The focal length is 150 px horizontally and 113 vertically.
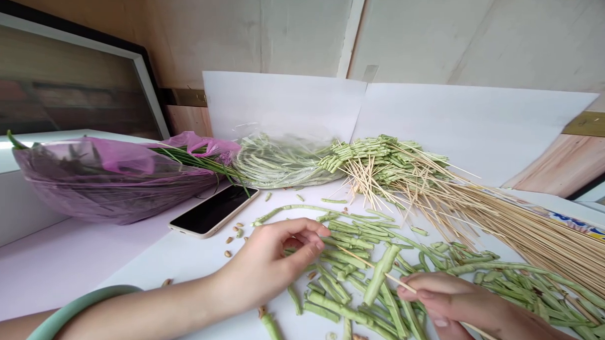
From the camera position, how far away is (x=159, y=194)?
254 mm

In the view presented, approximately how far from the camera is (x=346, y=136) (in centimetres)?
49.9

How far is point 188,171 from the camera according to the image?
10.77 inches

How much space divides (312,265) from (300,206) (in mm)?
137

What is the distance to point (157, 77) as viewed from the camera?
49.2 centimetres

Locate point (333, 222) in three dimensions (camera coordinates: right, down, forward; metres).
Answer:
(0.056, 0.129, 0.293)

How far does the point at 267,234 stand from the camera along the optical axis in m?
0.154

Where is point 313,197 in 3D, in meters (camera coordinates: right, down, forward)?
(0.025, 0.085, 0.374)

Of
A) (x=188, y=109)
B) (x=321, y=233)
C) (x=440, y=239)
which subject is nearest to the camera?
(x=321, y=233)

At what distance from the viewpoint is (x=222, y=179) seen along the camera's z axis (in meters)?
0.366

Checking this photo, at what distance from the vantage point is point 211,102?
0.500m

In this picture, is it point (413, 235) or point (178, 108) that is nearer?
point (413, 235)

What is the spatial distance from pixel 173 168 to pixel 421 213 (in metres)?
0.498

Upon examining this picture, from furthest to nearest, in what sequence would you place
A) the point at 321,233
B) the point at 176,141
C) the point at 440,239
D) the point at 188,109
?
the point at 188,109
the point at 176,141
the point at 440,239
the point at 321,233

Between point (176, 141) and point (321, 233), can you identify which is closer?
point (321, 233)

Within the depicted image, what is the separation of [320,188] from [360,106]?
0.347m

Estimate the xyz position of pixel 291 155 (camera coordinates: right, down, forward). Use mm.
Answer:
(-32, -56, 442)

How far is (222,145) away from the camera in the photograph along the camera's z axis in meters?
0.365

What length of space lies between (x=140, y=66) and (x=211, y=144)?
0.441m

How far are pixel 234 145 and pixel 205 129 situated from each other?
32.9 centimetres

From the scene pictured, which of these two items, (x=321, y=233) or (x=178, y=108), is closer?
(x=321, y=233)

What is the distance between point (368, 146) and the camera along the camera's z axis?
401 millimetres

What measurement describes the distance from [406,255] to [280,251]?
0.207 meters
